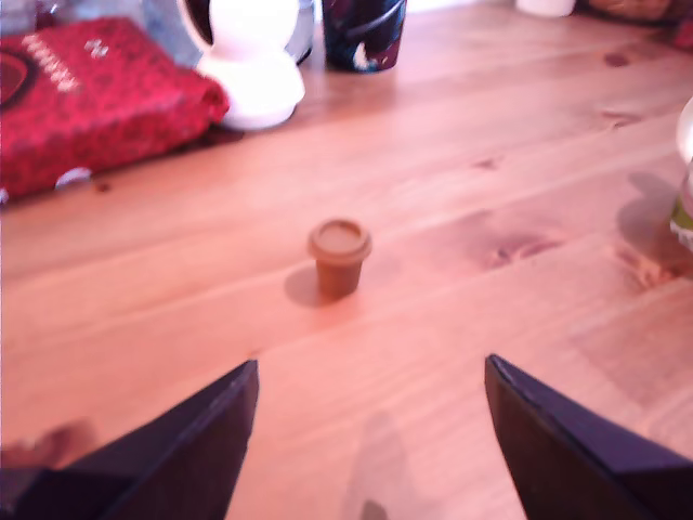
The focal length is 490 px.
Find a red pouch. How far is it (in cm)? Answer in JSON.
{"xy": [92, 96], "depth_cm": 29.6}
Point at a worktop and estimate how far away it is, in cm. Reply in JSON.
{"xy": [509, 163], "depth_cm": 34.5}
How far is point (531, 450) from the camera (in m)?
0.098
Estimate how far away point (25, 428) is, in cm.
18.8
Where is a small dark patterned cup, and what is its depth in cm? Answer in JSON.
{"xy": [363, 33], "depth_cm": 42.5}
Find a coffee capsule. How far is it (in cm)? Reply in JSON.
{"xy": [338, 256], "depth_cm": 22.2}
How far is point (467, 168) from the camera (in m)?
0.339
